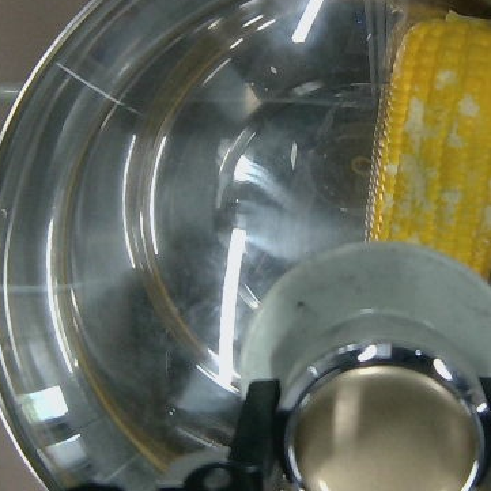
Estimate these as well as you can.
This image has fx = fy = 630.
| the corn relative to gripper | 1 in to the right, then 3 in up, then 2 in forward |
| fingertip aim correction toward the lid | 3 in to the left, then 3 in up |
